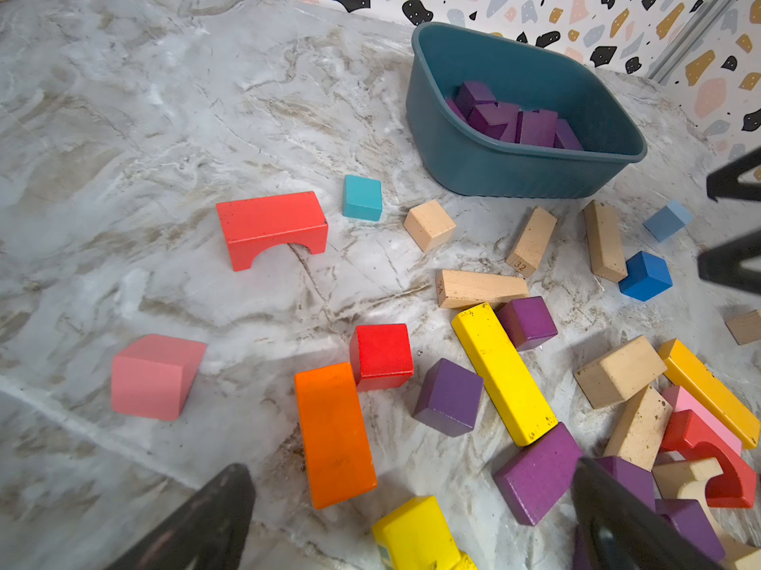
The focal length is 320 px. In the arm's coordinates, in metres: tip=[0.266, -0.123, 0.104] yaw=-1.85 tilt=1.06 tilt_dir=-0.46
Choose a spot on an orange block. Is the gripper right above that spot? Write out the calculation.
Orange block: at (331, 433)
Where the gripper would land: (371, 487)
Error right in the image ≈ -0.020 m
Error up in the image ≈ 0.020 m
Image right, in the arm's axes = (cos(yaw), sin(yaw)) = (cos(-1.85), sin(-1.85)) = (-0.276, -0.961)
Image up, in the arm's axes = (-sin(yaw), cos(yaw)) = (0.961, -0.276)
Move = error right × image right + error up × image up = -0.020 × (-0.276, -0.961) + 0.020 × (0.961, -0.276) = (0.025, 0.014) m
Goal = tip + move = (0.266, -0.123) + (0.025, 0.014) = (0.291, -0.109) m
Distance to move = √(0.025² + 0.014²) = 0.029 m
Lined up (within 0.02 m)? 0.029 ≥ 0.02, so no
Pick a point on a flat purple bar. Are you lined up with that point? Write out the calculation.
Flat purple bar: at (537, 474)
Where the gripper would land: (371, 487)
Error right in the image ≈ 0.102 m
Error up in the image ≈ 0.008 m
Image right, in the arm's axes = (cos(yaw), sin(yaw)) = (cos(-1.85), sin(-1.85)) = (-0.276, -0.961)
Image up, in the arm's axes = (-sin(yaw), cos(yaw)) = (0.961, -0.276)
Move = error right × image right + error up × image up = 0.102 × (-0.276, -0.961) + 0.008 × (0.961, -0.276) = (-0.020, -0.100) m
Goal = tip + move = (0.266, -0.123) + (-0.020, -0.100) = (0.246, -0.223) m
Distance to move = √((-0.020)² + (-0.100)²) = 0.102 m
Lined up (within 0.02 m)? 0.102 ≥ 0.02, so no
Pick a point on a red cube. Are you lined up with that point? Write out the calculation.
Red cube: at (381, 355)
Where the gripper would land: (371, 487)
Error right in the image ≈ 0.002 m
Error up in the image ≈ 0.060 m
Image right, in the arm's axes = (cos(yaw), sin(yaw)) = (cos(-1.85), sin(-1.85)) = (-0.276, -0.961)
Image up, in the arm's axes = (-sin(yaw), cos(yaw)) = (0.961, -0.276)
Move = error right × image right + error up × image up = 0.002 × (-0.276, -0.961) + 0.060 × (0.961, -0.276) = (0.057, -0.018) m
Goal = tip + move = (0.266, -0.123) + (0.057, -0.018) = (0.323, -0.141) m
Distance to move = √(0.057² + (-0.018)²) = 0.060 m
Lined up (within 0.02 m)? 0.060 ≥ 0.02, so no
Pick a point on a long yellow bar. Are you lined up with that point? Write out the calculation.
Long yellow bar: at (502, 375)
Where the gripper would land: (371, 487)
Error right in the image ≈ 0.086 m
Error up in the image ≈ 0.061 m
Image right, in the arm's axes = (cos(yaw), sin(yaw)) = (cos(-1.85), sin(-1.85)) = (-0.276, -0.961)
Image up, in the arm's axes = (-sin(yaw), cos(yaw)) = (0.961, -0.276)
Move = error right × image right + error up × image up = 0.086 × (-0.276, -0.961) + 0.061 × (0.961, -0.276) = (0.035, -0.099) m
Goal = tip + move = (0.266, -0.123) + (0.035, -0.099) = (0.301, -0.222) m
Distance to move = √(0.035² + (-0.099)²) = 0.105 m
Lined up (within 0.02 m)? 0.105 ≥ 0.02, so no
